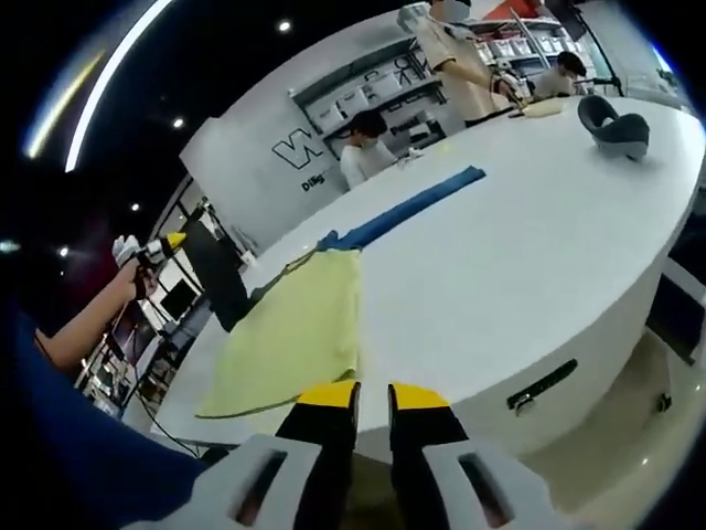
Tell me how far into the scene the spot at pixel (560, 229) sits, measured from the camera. 176 millimeters
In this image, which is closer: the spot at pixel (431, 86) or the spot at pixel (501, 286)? the spot at pixel (501, 286)
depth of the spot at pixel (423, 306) 223 millimeters
